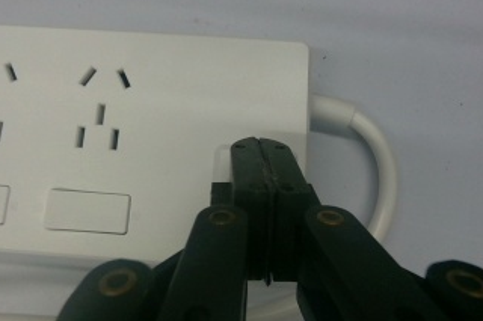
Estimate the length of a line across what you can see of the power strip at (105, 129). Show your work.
Real size ≈ 8.3 cm
Endpoints: (98, 258), (111, 33)
Size in pixels = √((111 − 98)² + (258 − 33)²) = 225 px
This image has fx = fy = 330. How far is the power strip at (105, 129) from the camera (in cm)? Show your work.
Distance = focal length × real size / size in pixels = 330 × 8.3 / 225 = 12.2 cm
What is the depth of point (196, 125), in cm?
11.8
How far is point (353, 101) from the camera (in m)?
0.144
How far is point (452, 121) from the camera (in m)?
0.142
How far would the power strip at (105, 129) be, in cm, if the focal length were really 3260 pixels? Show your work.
Distance = focal length × real size / size in pixels = 3260 × 8.3 / 225 = 120.3 cm
